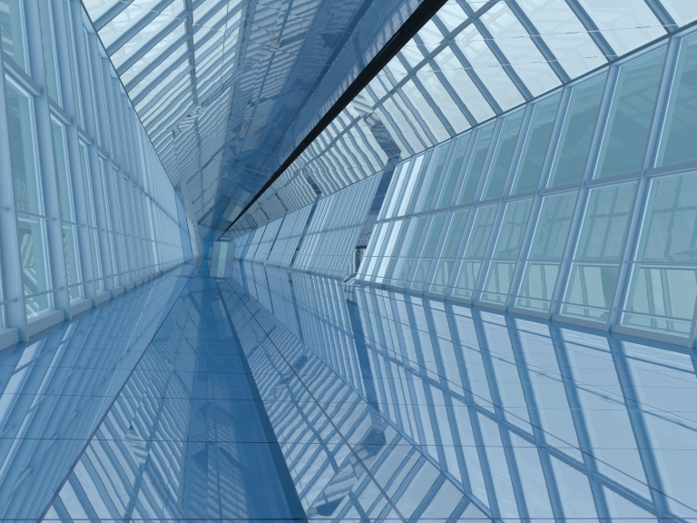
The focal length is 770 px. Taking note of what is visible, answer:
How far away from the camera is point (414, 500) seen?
9.32 ft

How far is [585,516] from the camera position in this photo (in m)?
2.77

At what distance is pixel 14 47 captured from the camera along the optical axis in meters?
23.0

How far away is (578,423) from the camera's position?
14.3 ft

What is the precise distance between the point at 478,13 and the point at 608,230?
94.0ft

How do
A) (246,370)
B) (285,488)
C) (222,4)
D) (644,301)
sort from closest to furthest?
1. (285,488)
2. (246,370)
3. (222,4)
4. (644,301)

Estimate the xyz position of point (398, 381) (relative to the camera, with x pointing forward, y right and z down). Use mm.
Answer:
(5455, 329, 718)

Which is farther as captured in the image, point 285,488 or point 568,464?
point 568,464

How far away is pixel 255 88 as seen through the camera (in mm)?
15274

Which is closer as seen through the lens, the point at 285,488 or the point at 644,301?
the point at 285,488

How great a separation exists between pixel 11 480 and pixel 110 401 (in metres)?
1.40

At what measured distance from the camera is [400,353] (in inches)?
280

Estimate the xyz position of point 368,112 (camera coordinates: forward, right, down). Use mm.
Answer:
(16095, 406, -2989)

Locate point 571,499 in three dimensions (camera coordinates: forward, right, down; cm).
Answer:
(295, 75, 75)

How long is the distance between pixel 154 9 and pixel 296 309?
197 inches

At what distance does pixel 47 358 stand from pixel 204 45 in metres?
8.45

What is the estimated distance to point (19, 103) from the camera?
2093 cm

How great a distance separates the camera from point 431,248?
124ft

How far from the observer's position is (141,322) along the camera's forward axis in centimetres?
855

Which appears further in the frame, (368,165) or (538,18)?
(368,165)

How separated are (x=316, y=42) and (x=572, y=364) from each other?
6.06m

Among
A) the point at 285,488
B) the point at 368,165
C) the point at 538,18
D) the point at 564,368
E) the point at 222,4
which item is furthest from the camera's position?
the point at 368,165

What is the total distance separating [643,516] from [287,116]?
15238 millimetres
